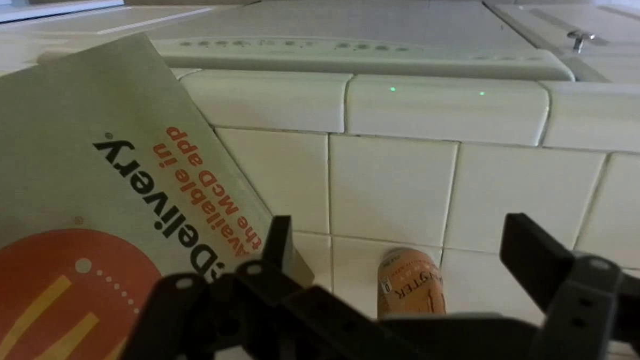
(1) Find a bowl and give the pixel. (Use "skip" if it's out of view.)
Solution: skip
(2) Find the bag and give the pixel. (Use "skip" if it's out of view.)
Solution: <114, 108>
(3) how far away is the spot at pixel <32, 96> from the spot at pixel <338, 348>
(in inches) Don't use digits.
Solution: Ten inches
